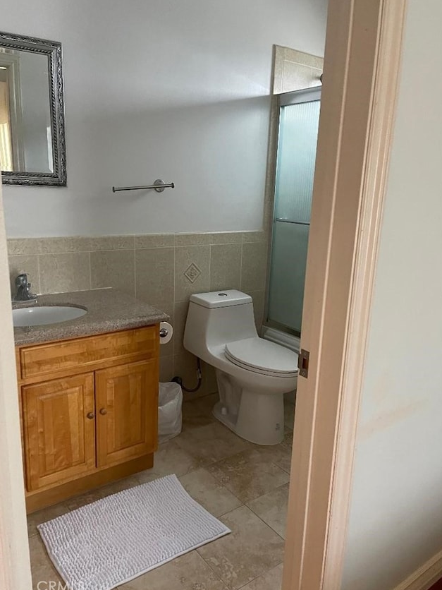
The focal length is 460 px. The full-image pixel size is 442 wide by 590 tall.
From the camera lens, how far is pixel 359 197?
0.96 metres

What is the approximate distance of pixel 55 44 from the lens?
6.68 ft

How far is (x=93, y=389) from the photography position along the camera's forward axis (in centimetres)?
189

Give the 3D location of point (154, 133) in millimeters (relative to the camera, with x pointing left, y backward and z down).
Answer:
(348, -2425, -847)

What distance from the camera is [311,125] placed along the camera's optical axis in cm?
272

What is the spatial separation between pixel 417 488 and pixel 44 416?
1342 mm

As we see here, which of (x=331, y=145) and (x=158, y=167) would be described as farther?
(x=158, y=167)

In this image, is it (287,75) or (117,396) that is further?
(287,75)

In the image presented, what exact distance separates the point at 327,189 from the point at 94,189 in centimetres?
156

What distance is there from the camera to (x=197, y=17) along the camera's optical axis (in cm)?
242

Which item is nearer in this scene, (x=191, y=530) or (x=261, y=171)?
(x=191, y=530)

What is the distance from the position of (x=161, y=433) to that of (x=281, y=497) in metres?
0.73

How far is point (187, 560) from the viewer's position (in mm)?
1710

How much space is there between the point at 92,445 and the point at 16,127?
1413 mm

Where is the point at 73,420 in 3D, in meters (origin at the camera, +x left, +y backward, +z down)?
(0.59, -1.86, 0.51)

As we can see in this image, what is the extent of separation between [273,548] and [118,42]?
7.66 ft

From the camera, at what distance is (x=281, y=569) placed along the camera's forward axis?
1.68 meters

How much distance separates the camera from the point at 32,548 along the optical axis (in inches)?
68.3

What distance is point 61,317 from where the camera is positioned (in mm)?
2090

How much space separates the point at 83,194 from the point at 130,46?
2.48ft

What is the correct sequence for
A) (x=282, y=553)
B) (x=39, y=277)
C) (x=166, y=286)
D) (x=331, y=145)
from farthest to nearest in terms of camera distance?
1. (x=166, y=286)
2. (x=39, y=277)
3. (x=282, y=553)
4. (x=331, y=145)

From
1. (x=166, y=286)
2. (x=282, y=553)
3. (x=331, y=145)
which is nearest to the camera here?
(x=331, y=145)

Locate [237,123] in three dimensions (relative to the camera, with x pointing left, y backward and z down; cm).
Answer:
(-10, -272, -101)
